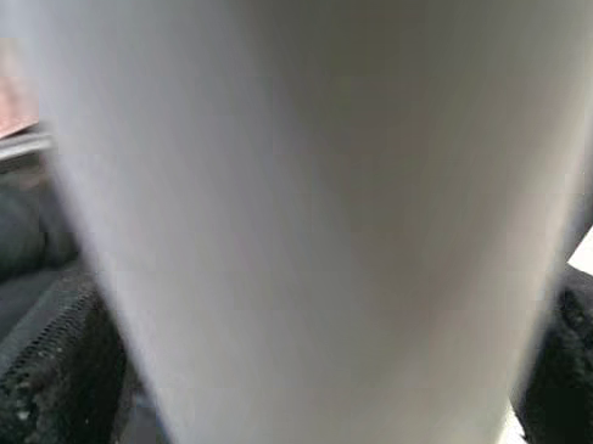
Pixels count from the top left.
(1) Depth to the leg at pixel (297, 189), please. Report lengths in cm. Digits only.
Solution: 4.5
(2) Let me know the depth of the surface at (70, 52). Report lengths in cm. Digits only.
Solution: 4.2
(3) Identify whichever of the surface at (65, 374) and the surface at (384, 51) lies farther from the camera.
Solution: surface at (65, 374)
(4) Please identify which of the surface at (112, 430) and the surface at (559, 110) is nearest the camera.
Solution: surface at (559, 110)
(5) Along the viewing direction, how far away is the surface at (252, 438)? Report lengths in cm. Digits only.
Solution: 6.1
(6) Please report the distance between the lens and the surface at (93, 357). Report lengths in cm. Digits only.
Solution: 6.7
(7) What distance separates the surface at (559, 110) from the leg at pixel (297, 189)? Report lengths in cm. Digits only.
Solution: 2.6
